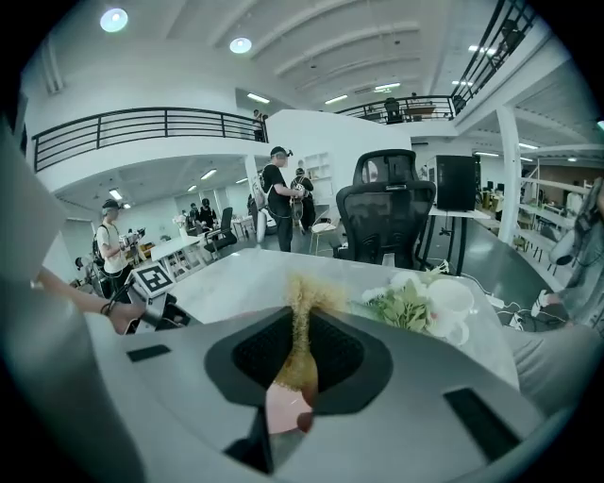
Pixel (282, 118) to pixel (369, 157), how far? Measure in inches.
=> 168.9 in
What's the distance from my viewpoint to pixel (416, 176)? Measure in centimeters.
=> 53.1 cm
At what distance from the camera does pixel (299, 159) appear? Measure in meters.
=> 3.553 m
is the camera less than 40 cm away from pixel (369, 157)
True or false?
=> false
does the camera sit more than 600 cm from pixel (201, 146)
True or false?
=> false
